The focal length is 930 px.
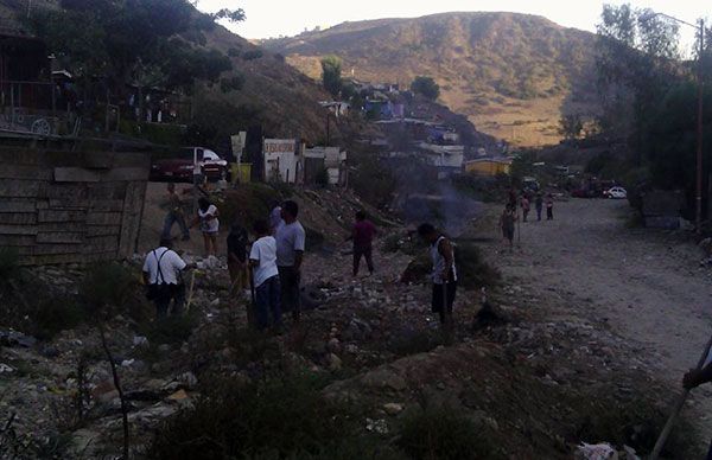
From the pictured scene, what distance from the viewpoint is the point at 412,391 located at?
6824mm

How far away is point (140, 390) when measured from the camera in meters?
7.26

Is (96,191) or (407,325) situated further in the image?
(96,191)

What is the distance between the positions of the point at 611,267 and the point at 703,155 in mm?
10037

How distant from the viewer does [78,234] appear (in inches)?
555

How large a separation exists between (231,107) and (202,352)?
123 ft

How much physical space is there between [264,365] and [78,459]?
6.98 feet

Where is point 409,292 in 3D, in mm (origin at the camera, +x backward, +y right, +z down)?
(-14992, 866, 999)

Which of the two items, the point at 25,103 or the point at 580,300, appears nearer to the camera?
the point at 580,300

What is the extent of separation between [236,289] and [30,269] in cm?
290

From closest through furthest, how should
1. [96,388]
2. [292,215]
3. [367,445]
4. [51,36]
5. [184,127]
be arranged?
[367,445], [96,388], [292,215], [51,36], [184,127]

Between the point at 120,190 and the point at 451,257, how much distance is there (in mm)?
6756

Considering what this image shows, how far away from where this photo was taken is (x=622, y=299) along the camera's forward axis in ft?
55.2

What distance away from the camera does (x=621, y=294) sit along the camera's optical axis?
17.5 m

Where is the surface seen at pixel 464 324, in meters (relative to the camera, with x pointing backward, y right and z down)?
(-11.97, 1.39, 1.21)

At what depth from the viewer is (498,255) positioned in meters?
24.7

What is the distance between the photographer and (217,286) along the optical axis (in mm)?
15203

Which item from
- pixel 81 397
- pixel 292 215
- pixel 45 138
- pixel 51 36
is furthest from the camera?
pixel 51 36

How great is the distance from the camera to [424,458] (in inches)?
209

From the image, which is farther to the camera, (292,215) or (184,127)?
(184,127)

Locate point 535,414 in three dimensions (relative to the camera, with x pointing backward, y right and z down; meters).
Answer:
(-7.41, 1.43, 1.46)

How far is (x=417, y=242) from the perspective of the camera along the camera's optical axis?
22.8 metres

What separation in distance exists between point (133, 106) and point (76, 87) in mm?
3616
